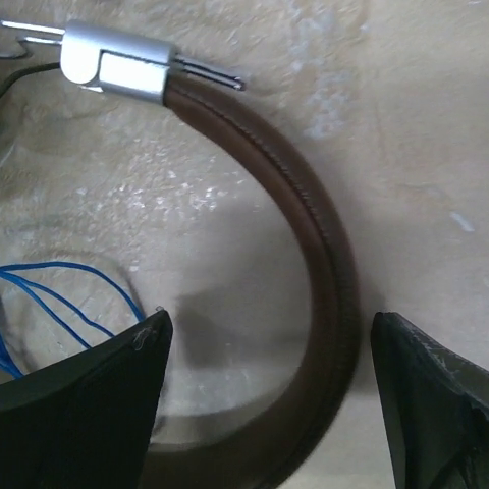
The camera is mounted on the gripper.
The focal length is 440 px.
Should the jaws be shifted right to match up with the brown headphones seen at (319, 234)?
yes
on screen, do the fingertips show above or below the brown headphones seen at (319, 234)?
below
